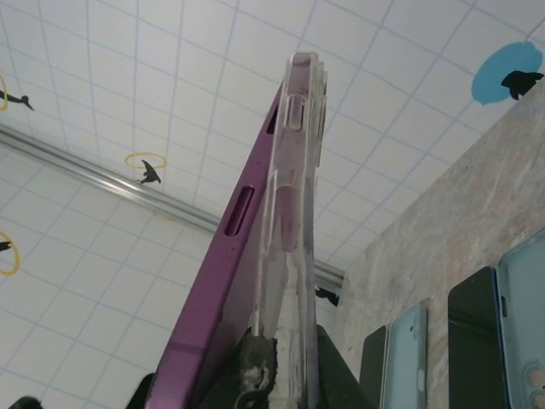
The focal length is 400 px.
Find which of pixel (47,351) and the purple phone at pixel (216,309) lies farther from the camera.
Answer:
Pixel (47,351).
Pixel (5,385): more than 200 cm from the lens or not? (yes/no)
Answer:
No.
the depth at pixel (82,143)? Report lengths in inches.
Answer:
33.3 in.
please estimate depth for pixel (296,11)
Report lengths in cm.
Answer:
49.8 cm.
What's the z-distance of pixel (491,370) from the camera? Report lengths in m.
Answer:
0.324 m.
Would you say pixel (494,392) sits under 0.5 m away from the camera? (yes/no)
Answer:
Yes.
